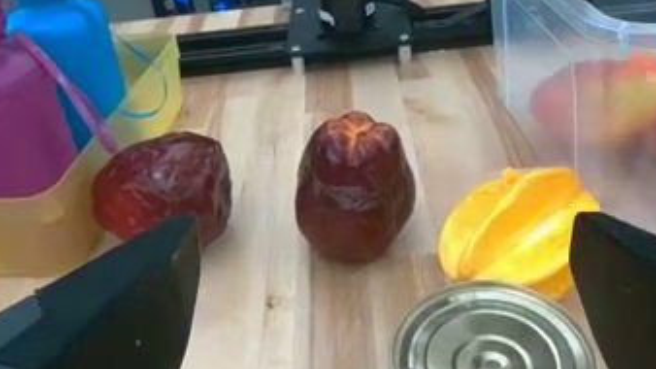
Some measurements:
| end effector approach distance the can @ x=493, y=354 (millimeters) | 121 |
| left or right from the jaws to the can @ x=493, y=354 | right |
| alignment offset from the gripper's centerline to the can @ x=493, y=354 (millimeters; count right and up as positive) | (55, -129) |
